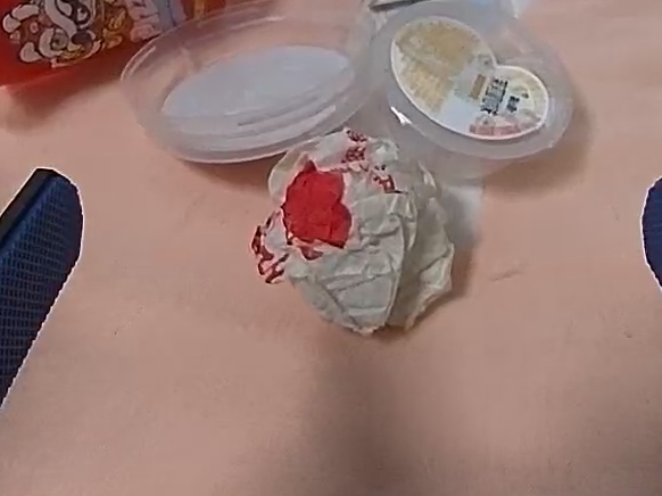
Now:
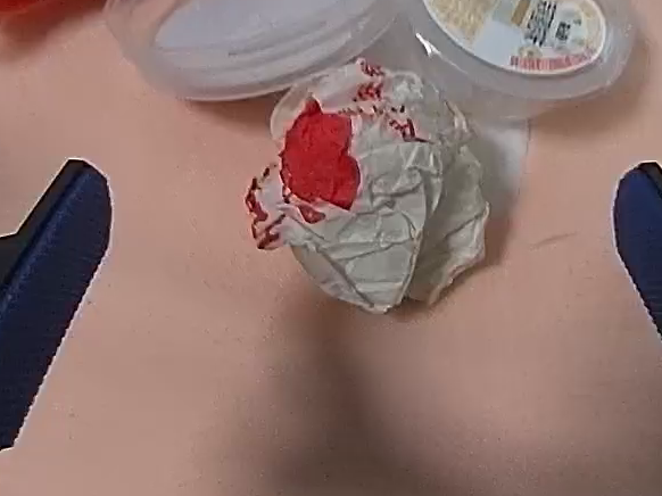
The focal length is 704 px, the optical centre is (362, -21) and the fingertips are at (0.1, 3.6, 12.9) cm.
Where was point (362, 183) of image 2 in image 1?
[352, 226]
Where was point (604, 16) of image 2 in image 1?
[547, 90]
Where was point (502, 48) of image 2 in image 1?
[462, 118]
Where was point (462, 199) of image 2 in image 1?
[432, 241]
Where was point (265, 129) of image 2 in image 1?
[263, 186]
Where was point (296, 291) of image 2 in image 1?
[296, 317]
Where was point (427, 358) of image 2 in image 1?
[408, 372]
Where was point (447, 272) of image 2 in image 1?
[421, 301]
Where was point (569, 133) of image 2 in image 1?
[517, 188]
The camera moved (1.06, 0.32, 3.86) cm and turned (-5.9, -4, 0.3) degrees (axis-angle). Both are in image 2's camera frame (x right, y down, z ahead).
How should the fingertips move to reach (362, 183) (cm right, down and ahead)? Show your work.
Match in image 1: (352, 226)
Lens distortion: small
Without the rotation = (352, 226) rotated by (5.9, 4, -0.3) degrees = (402, 147)
Parallax in x = 402 - 362 = 40 px
Pixels from centre = 402 - 362 = 40 px
Depth = (focal length * move right - pixels from centre * move ahead) / parallax = (704 * 1.06 - 40 * 3.86) / 40 = (746.24 - 154.4) / 40 = 591.84 / 40 = 14.8 cm
Right of the camera = (x - centre x) * depth / focal length = (362 - 362) * 14.8 / 704 = 0.0 cm
Down from the camera = (y - centre y) * depth / focal length = (183 - (-21)) * 14.8 / 704 = 4.3 cm
From the fingertips = (right, down, depth) - fingertips = (0.0, 4.3, 14.8) - (0.1, 3.6, 12.9) = (-0.1, 0.7, 1.9) cm
Would closing now pinch that exact spot? no
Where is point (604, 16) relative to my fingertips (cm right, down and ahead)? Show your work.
Match in image 1: (547, 90)
Lens distortion: small
Without the rotation = (547, 90) rotated by (5.9, 4, -0.3) degrees = (599, 17)
Parallax in x = 599 - 604 = -5 px, too small to triangulate
Depth: about 19.6 cm
Right of the camera: about 7.1 cm
Down from the camera: about 1.1 cm
From the fingertips = (right, down, depth) - fingertips = (7.1, 1.1, 19.6) - (0.1, 3.6, 12.9) = (7.0, -2.5, 6.7) cm
Would closing now pinch that exact spot? no
